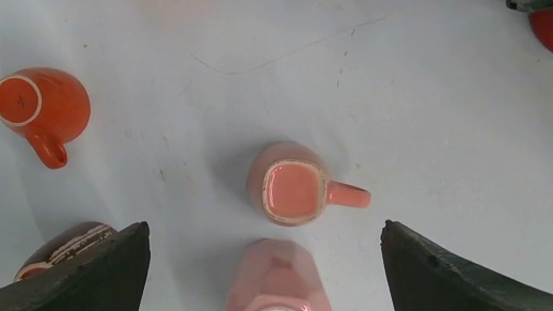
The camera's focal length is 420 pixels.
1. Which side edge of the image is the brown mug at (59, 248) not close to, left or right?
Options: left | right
right
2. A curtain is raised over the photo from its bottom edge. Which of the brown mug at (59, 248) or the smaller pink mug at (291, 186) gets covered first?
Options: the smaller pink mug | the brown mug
the brown mug
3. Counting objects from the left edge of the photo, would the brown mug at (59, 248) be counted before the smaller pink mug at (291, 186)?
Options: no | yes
yes
